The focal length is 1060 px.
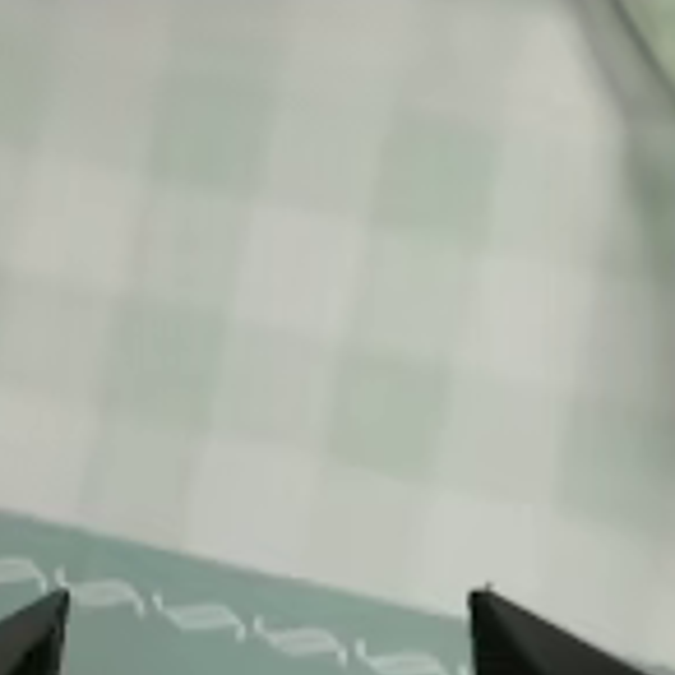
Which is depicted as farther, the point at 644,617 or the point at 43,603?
the point at 644,617

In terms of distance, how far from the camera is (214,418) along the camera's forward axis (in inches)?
14.84

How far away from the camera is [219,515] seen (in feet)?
1.220

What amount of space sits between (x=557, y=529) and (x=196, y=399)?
0.442 feet

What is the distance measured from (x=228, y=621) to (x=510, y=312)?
148 mm

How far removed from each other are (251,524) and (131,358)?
2.92 inches

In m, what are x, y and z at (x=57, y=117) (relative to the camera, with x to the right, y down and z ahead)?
(-0.102, -0.080, 0.388)

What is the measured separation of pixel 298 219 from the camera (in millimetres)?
385

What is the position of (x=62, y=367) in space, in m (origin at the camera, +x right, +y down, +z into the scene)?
(-0.100, 0.011, 0.379)

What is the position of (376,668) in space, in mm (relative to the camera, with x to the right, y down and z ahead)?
(14, 115, 363)

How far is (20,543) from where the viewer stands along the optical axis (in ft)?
1.213

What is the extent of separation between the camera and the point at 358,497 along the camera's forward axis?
373 millimetres

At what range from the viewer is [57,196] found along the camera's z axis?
386 millimetres

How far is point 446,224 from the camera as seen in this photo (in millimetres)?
385

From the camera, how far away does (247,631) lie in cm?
36.5

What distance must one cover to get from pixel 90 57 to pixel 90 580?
0.622 feet

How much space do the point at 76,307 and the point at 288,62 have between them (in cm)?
11.7

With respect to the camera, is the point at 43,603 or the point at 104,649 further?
the point at 104,649

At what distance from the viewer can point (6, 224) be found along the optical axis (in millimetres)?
385

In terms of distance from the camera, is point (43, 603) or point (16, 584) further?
point (16, 584)

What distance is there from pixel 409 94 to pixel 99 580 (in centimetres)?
20.6
